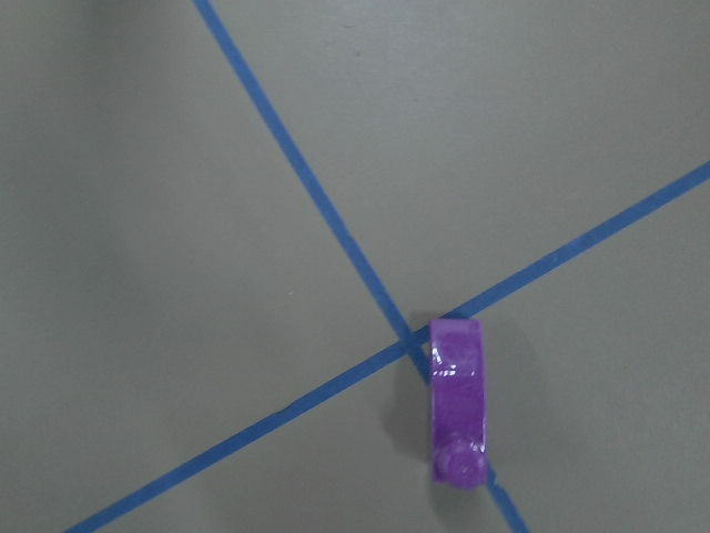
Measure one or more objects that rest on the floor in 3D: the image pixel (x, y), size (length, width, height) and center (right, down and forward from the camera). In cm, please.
purple plastic block: [457, 375], [8.9, 3.0, 5.3], [6.0, 7.7, 30.7] cm

